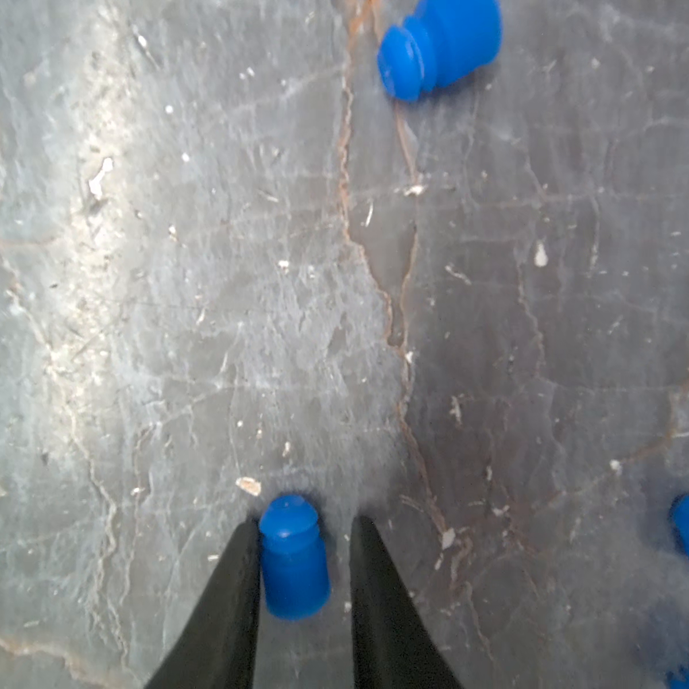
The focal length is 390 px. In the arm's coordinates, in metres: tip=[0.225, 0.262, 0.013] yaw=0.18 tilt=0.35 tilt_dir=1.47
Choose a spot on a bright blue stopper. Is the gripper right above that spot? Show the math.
Bright blue stopper: at (444, 41)
Spot straight below the gripper: (302, 554)
Gap right in the image ~ 0.025 m
Gap up in the image ~ 0.105 m
Image right, in the arm's axes = (cos(yaw), sin(yaw)) = (cos(0.18), sin(0.18)) = (0.984, 0.179)
Image up, in the arm's axes = (-sin(yaw), cos(yaw)) = (-0.179, 0.984)
Move = gap right * image right + gap up * image up = 0.025 * (0.984, 0.179) + 0.105 * (-0.179, 0.984) = (0.006, 0.108) m
Goal = tip + move = (0.225, 0.262) + (0.006, 0.108) = (0.231, 0.370) m
Distance to move = sqrt(0.006**2 + 0.108**2) = 0.108 m
Lined up (within 0.02 m)? 0.108 >= 0.02, so no
